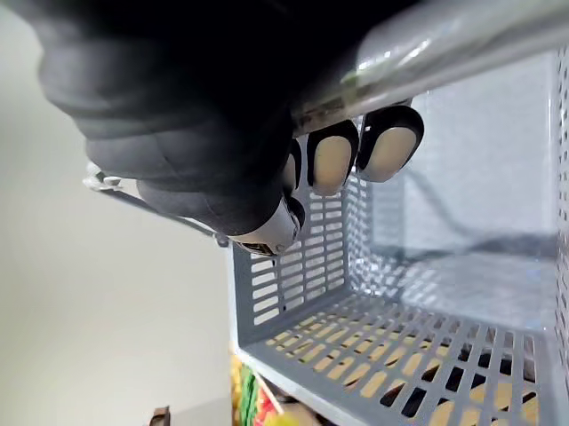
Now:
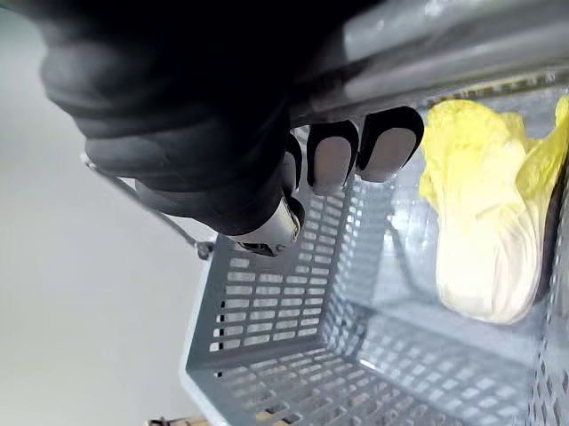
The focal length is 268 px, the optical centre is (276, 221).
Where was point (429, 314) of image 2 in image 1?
[473, 186]
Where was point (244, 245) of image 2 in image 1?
on the gripper
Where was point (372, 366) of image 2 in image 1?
[416, 247]
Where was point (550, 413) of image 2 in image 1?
out of view
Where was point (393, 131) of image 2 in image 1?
on the gripper
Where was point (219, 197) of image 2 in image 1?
on the gripper
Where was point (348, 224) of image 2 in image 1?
hidden
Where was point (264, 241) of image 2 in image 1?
on the gripper
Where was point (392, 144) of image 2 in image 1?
on the gripper
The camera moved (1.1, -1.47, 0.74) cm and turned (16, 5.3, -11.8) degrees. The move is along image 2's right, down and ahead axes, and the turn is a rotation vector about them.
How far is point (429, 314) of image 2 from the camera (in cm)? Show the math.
Match in image 1: (473, 186)
Lens distortion: small
Without the rotation = (473, 186) rotated by (-16, -5.3, 11.8) degrees = (436, 298)
Shift in y = 298 − 314 = -16 px
Pixels from centre = 298 − 221 = 77 px
Depth = (focal length × move down − pixels from centre × move ahead) / shift = (268 × (-1.47) − 77 × 0.74) / (-16) = (-393.96 − 56.98) / (-16) = -450.94 / (-16) = 28.2 cm
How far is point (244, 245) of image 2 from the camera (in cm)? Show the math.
Match in image 1: it moves with the camera, so can't triangulate
Depth ≈ 11.4 cm
